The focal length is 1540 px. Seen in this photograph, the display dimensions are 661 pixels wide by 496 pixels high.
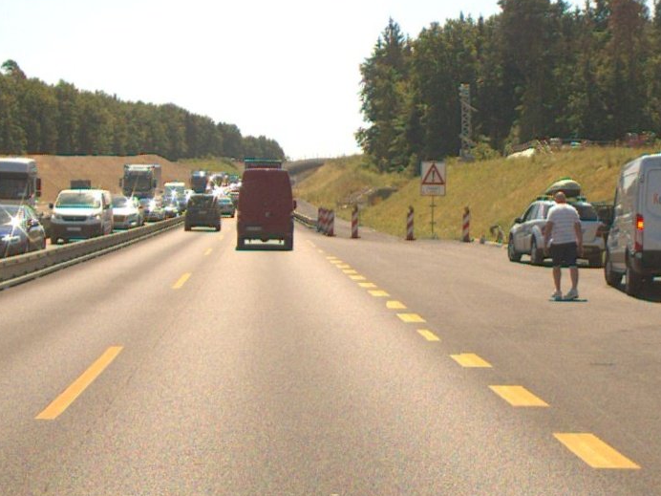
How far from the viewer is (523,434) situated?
424 inches

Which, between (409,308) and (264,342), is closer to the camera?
(264,342)

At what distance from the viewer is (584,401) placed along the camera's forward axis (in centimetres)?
1270

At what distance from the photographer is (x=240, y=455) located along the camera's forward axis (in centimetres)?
970

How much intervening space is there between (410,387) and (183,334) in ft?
18.2

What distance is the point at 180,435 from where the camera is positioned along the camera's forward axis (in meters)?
10.5

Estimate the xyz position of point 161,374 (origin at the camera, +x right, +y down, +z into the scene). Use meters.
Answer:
(-1.56, 1.11, 14.30)

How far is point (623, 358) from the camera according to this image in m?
16.3

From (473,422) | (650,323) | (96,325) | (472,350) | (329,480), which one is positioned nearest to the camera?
(329,480)

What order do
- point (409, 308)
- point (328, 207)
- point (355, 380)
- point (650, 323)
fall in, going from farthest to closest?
1. point (328, 207)
2. point (409, 308)
3. point (650, 323)
4. point (355, 380)

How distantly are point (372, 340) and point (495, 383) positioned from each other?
4.42 metres

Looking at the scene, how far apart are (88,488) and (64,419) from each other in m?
2.79

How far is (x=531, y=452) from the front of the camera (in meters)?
10.00

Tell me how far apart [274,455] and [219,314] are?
12.4m

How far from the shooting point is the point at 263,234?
170ft

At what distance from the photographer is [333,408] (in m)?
12.0

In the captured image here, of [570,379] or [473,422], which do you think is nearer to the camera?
[473,422]

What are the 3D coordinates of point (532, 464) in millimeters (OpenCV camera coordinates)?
(1241, 1270, 9533)

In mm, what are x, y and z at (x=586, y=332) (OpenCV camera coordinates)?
(3286, 1023, 19898)

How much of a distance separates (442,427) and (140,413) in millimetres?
2290

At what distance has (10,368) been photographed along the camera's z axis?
48.1 ft

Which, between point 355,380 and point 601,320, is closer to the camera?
point 355,380

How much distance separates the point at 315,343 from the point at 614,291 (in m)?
12.8
